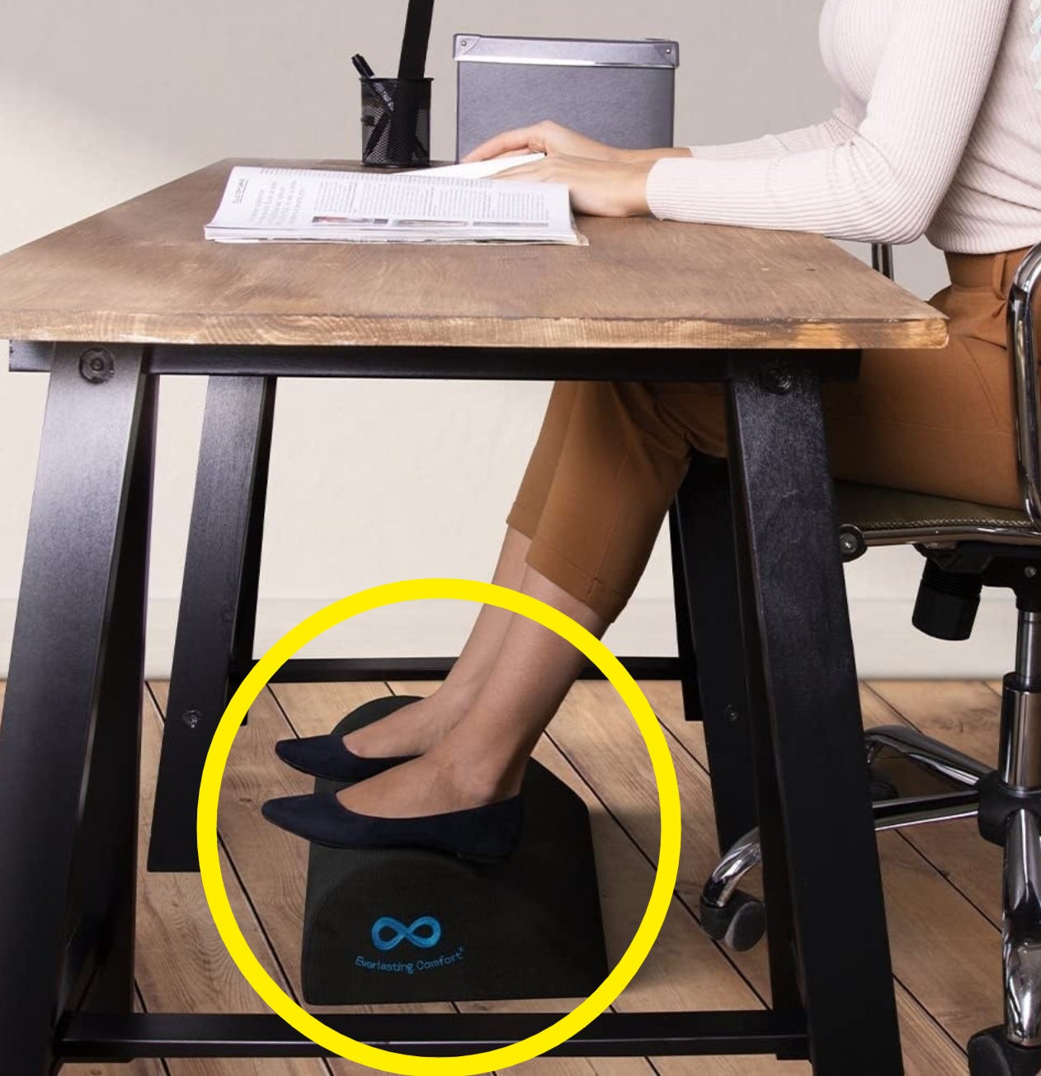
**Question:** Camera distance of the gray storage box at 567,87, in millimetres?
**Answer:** 2882 millimetres.

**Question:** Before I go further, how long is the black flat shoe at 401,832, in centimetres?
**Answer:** 26 centimetres.

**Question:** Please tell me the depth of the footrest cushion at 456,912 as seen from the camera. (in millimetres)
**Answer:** 2535 millimetres.

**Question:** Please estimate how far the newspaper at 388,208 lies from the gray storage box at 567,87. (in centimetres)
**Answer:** 70 centimetres.

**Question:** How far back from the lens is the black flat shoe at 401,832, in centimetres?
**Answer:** 248 centimetres.

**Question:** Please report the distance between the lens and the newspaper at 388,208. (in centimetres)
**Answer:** 224 centimetres.

